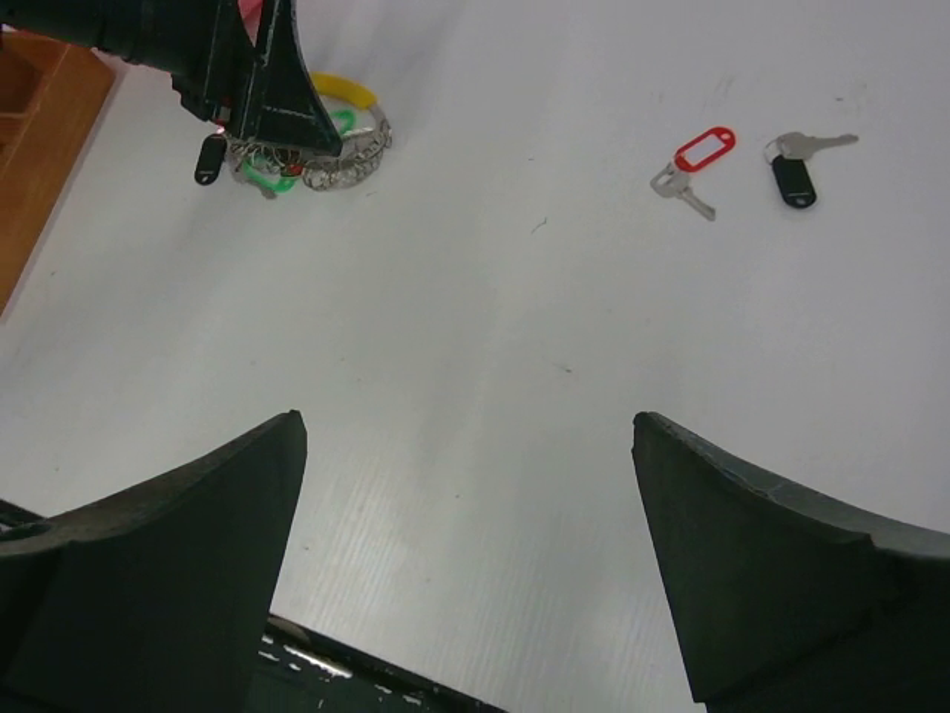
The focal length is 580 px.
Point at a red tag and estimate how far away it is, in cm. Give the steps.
Position in the image: (717, 141)
Opposite edges: (678, 166), (732, 132)
Apparent size = sqrt((732 - 678)^2 + (166 - 132)^2) = 64 px
True size: about 4.7 cm
Distance from the camera = focal length * true size / apparent size = 580 * 4.7 / 64 = 42.6 cm
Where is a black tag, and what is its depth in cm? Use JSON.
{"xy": [793, 178], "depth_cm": 39.2}
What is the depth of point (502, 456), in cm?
37.3
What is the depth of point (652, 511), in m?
0.135
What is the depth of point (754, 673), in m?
0.086
